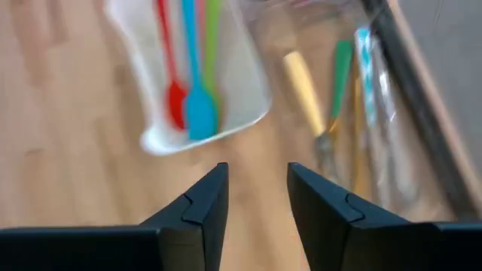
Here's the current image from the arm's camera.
Estimate the distance from the fingertips to the red utensil.
Options: 161 mm | 228 mm | 114 mm
228 mm
Along the hand's own axes, what displacement gets it to the cream knife handle near (x=294, y=61)?
Options: left: 60 mm, down: 31 mm and forward: 239 mm | right: 60 mm, down: 31 mm and forward: 239 mm | left: 60 mm, up: 31 mm and forward: 239 mm | right: 60 mm, up: 31 mm and forward: 239 mm
right: 60 mm, up: 31 mm and forward: 239 mm
